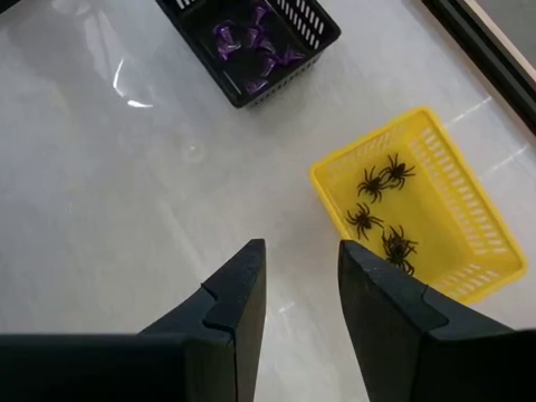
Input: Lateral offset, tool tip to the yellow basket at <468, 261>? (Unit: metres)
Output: 0.161 m right
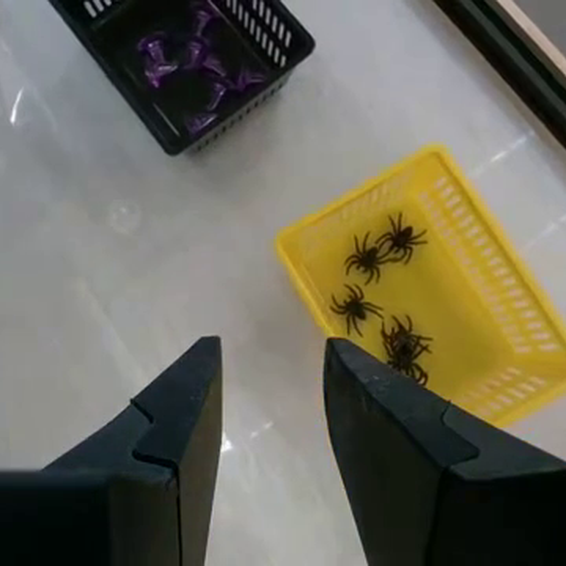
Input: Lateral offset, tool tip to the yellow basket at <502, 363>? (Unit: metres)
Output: 0.157 m right
